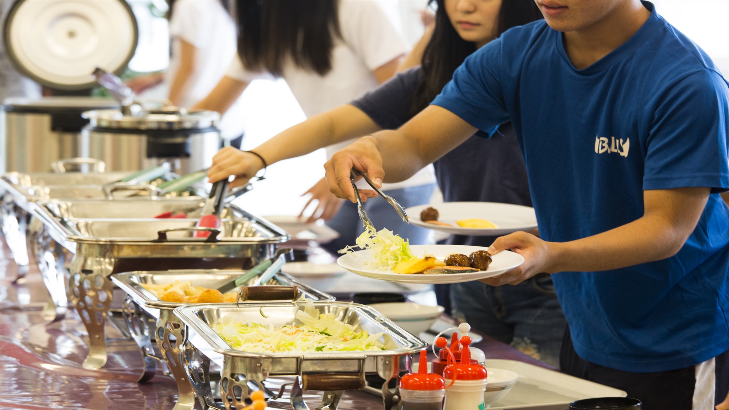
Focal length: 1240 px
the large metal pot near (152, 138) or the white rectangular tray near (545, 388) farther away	large metal pot
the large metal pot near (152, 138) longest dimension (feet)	1.2
